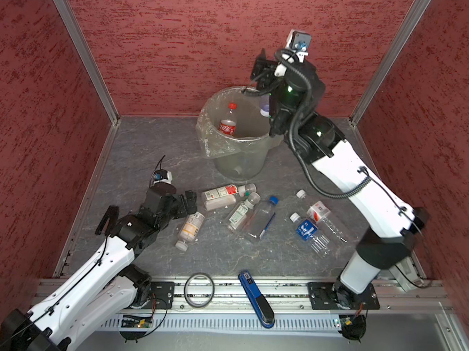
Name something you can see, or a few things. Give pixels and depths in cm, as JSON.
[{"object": "blue black handheld tool", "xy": [264, 309], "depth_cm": 71.7}, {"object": "black rubber ring", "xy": [196, 274], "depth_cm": 79.8}]
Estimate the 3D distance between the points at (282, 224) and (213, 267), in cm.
28.3
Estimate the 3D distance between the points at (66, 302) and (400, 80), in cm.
120.0
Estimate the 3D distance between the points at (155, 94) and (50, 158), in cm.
50.7
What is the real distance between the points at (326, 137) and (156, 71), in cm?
83.1
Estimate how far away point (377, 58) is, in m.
1.020
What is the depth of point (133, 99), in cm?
120.1
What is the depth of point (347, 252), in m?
0.845
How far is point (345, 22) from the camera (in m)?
0.899
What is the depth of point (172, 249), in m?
0.850
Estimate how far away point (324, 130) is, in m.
0.456
